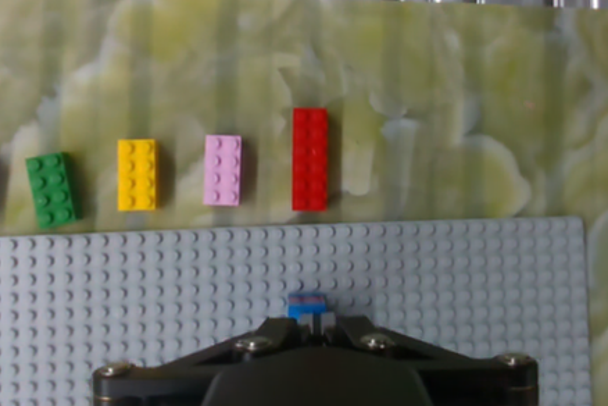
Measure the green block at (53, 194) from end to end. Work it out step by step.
Real size: about 3.1 cm
Edge pixels: (45, 155), (59, 224)
Size in pixels = sqrt((59 - 45)^2 + (224 - 155)^2) = 70 px
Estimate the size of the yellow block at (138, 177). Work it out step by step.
Real size: about 3.1 cm
Edge pixels: (138, 141), (138, 210)
Size in pixels = 210 - 141 = 69 px
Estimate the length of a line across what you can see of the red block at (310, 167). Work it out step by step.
Real size: about 4.6 cm
Edge pixels: (310, 109), (310, 210)
Size in pixels = 210 - 109 = 101 px
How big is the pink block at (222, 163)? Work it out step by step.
Real size: about 3.0 cm
Edge pixels: (221, 205), (223, 137)
Size in pixels = sqrt((223 - 221)^2 + (205 - 137)^2) = 68 px
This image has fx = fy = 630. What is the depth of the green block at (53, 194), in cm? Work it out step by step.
Distance = focal length * real size / size in pixels = 630 * 3.1 / 70 = 27.9 cm
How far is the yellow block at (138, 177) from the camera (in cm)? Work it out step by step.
Distance = focal length * real size / size in pixels = 630 * 3.1 / 69 = 28.3 cm
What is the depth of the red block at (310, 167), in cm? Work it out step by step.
Distance = focal length * real size / size in pixels = 630 * 4.6 / 101 = 28.7 cm
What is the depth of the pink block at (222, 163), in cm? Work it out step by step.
Distance = focal length * real size / size in pixels = 630 * 3.0 / 68 = 27.8 cm
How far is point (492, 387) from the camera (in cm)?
12.1
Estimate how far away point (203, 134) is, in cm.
29.0
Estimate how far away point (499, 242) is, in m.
0.29
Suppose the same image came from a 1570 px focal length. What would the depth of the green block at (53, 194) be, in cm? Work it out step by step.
Distance = focal length * real size / size in pixels = 1570 * 3.1 / 70 = 69.5 cm
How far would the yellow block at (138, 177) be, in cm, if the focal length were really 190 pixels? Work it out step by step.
Distance = focal length * real size / size in pixels = 190 * 3.1 / 69 = 8.5 cm
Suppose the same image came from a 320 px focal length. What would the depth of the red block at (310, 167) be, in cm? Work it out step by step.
Distance = focal length * real size / size in pixels = 320 * 4.6 / 101 = 14.6 cm
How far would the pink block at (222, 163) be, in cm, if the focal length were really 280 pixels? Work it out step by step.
Distance = focal length * real size / size in pixels = 280 * 3.0 / 68 = 12.4 cm
